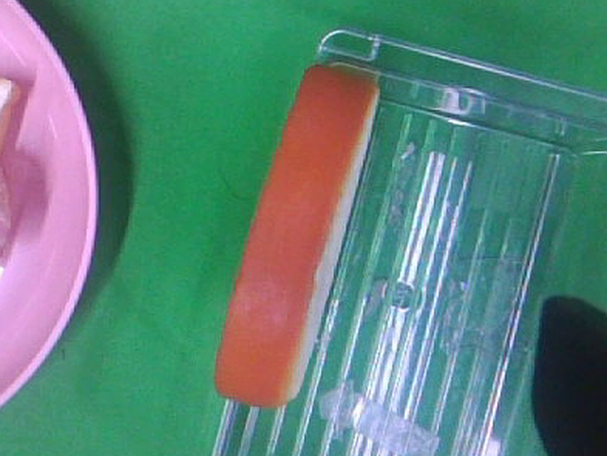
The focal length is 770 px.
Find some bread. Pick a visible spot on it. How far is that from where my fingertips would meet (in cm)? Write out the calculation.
Where the fingertips would meet: at (239, 364), depth ≈ 12.0 cm
Bread: at (308, 192), depth ≈ 19.0 cm
Ahead = object depth - fingertip depth = 19.0 - 12.0 = 7.0 cm
Right of the fingertips ≈ 1.7 cm
Down from the fingertips ≈ -2.4 cm
Distance = sqrt(ahead^2 + right^2 + down^2) = sqrt(7.0^2 + 1.7^2 + (-2.4)^2) = 7.6 cm
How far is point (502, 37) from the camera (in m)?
0.333
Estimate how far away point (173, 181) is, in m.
0.325
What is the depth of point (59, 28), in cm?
32.1
